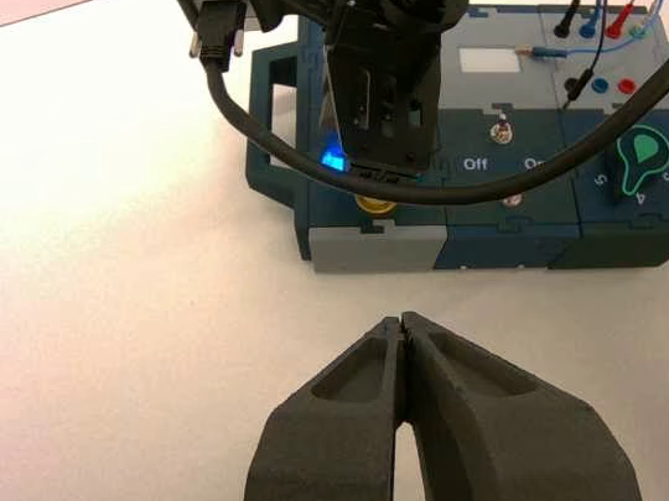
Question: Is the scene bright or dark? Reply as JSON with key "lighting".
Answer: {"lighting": "bright"}

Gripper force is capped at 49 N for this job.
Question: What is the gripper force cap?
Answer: 49 N

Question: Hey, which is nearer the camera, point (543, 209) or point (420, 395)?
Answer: Point (420, 395).

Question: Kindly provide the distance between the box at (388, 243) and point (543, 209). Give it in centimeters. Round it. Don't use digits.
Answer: Twelve centimetres.

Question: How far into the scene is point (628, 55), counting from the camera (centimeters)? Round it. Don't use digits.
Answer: Forty-three centimetres.

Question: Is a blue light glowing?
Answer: Yes, it is

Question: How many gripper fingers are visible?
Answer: Two

